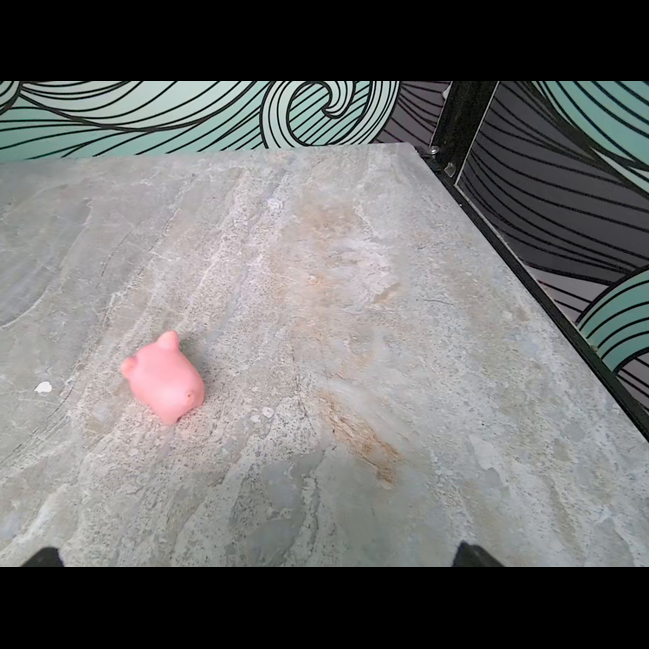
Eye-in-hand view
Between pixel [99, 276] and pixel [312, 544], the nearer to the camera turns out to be pixel [312, 544].
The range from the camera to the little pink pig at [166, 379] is 178 mm.
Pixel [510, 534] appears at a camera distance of 184 mm.
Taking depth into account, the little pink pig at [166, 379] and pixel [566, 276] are 330 mm apart.
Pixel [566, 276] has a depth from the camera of 362 mm.
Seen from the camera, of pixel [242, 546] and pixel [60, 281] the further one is pixel [60, 281].
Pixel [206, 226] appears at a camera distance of 300 mm.
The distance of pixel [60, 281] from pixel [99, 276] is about 26 mm.
